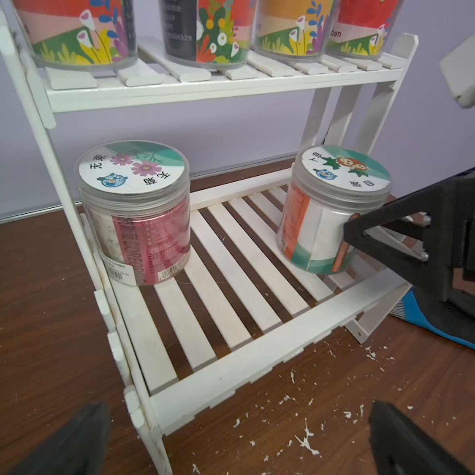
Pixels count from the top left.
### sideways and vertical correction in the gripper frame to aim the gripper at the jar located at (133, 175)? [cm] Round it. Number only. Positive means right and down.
(-7, -5)

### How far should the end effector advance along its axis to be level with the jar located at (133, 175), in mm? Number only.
132

